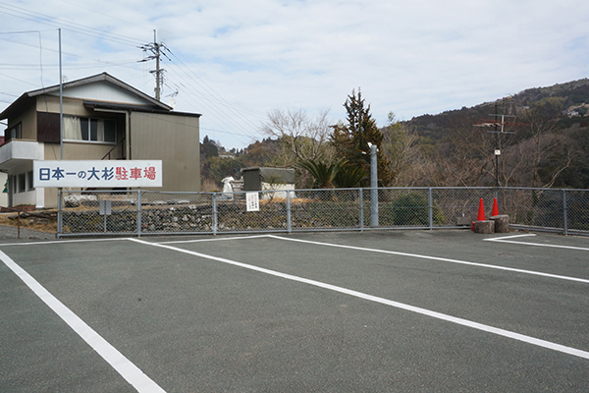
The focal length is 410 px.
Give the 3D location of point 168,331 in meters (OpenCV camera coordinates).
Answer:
(-1.31, 1.40, 4.24)

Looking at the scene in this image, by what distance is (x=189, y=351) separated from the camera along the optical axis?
146 inches

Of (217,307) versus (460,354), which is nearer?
(460,354)

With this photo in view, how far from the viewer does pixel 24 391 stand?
299cm

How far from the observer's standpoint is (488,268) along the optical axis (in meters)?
7.31

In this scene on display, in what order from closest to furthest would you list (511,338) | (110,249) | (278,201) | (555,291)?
1. (511,338)
2. (555,291)
3. (110,249)
4. (278,201)

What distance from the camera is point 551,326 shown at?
4309 millimetres

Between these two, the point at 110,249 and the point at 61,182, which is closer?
the point at 110,249

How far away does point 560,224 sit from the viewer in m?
12.7

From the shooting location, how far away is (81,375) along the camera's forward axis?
10.6 feet

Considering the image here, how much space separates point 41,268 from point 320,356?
21.1 ft

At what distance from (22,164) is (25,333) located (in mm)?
22388

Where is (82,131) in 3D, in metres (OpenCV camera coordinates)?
(-11.07, -3.42, 21.34)

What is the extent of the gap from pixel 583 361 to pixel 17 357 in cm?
487

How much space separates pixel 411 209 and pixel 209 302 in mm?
9960

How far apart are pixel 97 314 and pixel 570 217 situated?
1296 cm

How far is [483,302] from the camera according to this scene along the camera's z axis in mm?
5215

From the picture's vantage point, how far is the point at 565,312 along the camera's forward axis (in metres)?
4.77

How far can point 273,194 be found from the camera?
17.0m

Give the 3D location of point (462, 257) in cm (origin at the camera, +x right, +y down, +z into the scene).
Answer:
(348, 127, 842)

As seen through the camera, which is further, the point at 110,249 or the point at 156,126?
the point at 156,126

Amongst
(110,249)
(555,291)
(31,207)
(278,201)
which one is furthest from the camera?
(31,207)

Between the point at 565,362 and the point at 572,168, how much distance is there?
32.5 m
